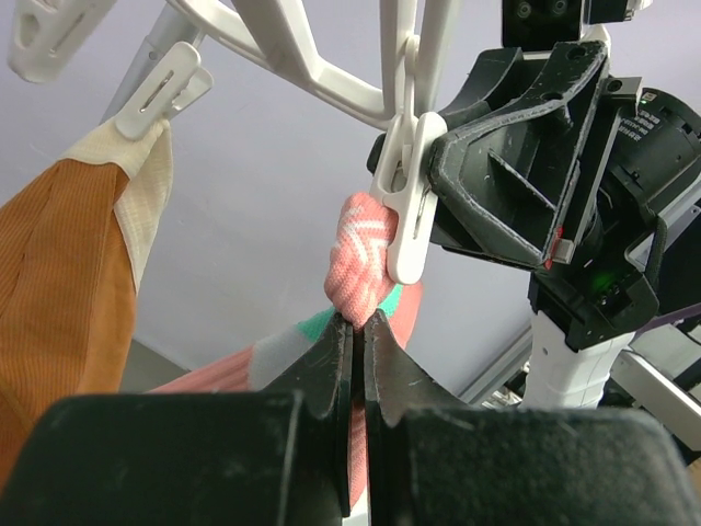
<question>Give me the depth of point (x=630, y=176). (in cm) Digits only.</question>
<answer>24.2</answer>
<question>Which one is deeper in the image, point (x=619, y=273) or point (x=203, y=209)?</question>
<answer>point (x=203, y=209)</answer>
<question>point (x=449, y=362) or point (x=578, y=496) nearer to camera</question>
<answer>point (x=578, y=496)</answer>
<question>Based on this photo, what's the distance between point (x=449, y=362) and point (x=473, y=213) in cm? Digits only.</question>
<answer>58.2</answer>
<question>Tell which is farther away: point (x=252, y=172) or point (x=473, y=213).</question>
<answer>point (x=252, y=172)</answer>
